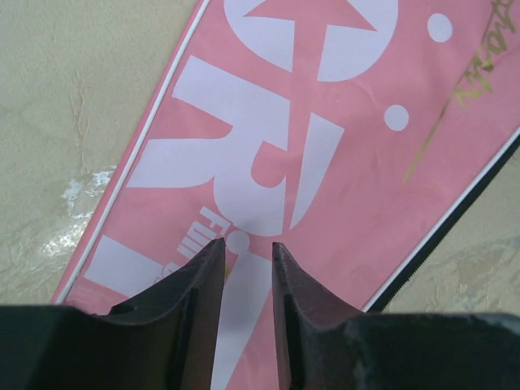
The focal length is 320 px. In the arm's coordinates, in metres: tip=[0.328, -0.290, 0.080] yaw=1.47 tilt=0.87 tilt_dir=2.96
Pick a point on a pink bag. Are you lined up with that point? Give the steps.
Pink bag: pixel (333, 129)
Where the gripper would land if lowered vertically: (243, 240)
Error right in the picture ≈ 0.054 m
Error up in the picture ≈ 0.067 m
Picture right, in the arm's axes = (cos(yaw), sin(yaw)) = (cos(1.47), sin(1.47)) = (0.101, 0.995)
Picture up, in the arm's axes = (-sin(yaw), cos(yaw)) = (-0.995, 0.101)
Move = error right × picture right + error up × picture up = 0.054 × (0.101, 0.995) + 0.067 × (-0.995, 0.101) = (-0.061, 0.060) m
New position = tip + move = (0.328, -0.290) + (-0.061, 0.060) = (0.267, -0.230) m
Distance to move = √((-0.061)² + 0.060²) = 0.086 m
Lined up (within 0.02 m)? 0.086 ≥ 0.02, so no
